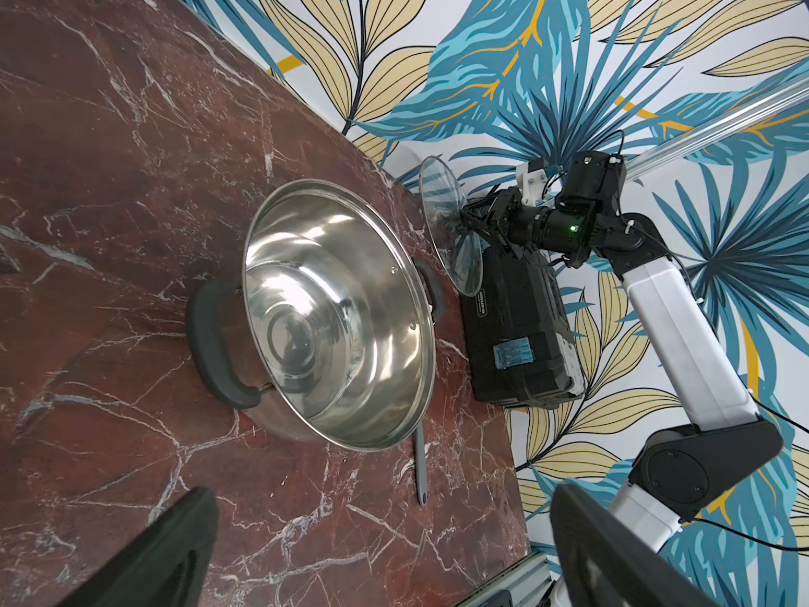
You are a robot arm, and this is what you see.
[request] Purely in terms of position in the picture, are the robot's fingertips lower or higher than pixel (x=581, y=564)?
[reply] higher
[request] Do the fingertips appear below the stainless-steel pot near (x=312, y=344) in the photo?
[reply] yes
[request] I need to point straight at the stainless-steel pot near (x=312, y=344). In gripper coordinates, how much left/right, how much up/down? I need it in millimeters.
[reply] left: 89 mm, down: 158 mm
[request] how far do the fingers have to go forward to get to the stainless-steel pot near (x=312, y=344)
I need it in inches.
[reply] 12.2 in
